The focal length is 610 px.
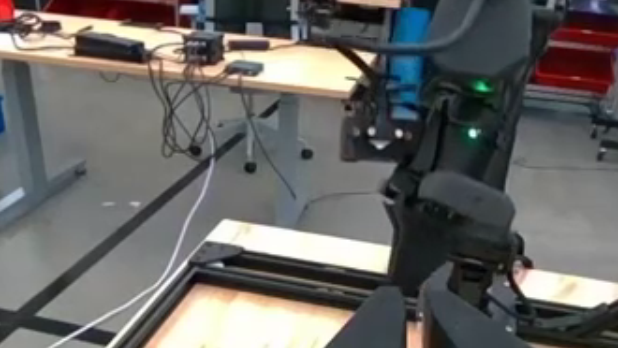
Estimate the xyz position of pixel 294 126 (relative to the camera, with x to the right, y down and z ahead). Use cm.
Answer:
(-5.8, -21.7, 285.3)

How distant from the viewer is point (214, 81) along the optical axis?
216.4 cm

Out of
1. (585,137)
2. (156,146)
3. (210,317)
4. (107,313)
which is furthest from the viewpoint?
(585,137)

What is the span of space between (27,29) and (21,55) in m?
0.385

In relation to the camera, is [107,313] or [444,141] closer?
[444,141]

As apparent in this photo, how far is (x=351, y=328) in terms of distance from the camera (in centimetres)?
8.5

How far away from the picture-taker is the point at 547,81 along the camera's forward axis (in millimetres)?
4579

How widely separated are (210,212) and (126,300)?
75.2 centimetres

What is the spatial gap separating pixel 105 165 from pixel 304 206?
1156mm

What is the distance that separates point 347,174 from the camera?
340.8 cm

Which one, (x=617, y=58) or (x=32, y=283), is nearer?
(x=32, y=283)

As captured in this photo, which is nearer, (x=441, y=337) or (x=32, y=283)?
(x=441, y=337)

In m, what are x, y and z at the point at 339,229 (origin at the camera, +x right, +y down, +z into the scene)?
(0.150, 0.262, 2.839)

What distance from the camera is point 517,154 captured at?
12.555ft

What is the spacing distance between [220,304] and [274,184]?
2.472 metres

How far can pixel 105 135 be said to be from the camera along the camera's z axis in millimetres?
3812

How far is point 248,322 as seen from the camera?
756 mm

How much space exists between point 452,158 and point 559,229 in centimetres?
274.7

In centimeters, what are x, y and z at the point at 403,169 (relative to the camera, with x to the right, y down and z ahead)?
(7.0, -0.3, 44.0)

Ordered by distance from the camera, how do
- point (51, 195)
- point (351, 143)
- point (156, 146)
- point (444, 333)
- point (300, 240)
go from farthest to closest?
1. point (156, 146)
2. point (51, 195)
3. point (300, 240)
4. point (351, 143)
5. point (444, 333)

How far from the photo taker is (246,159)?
3.536m

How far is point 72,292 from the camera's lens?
7.609ft

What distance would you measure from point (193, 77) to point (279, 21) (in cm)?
123.5
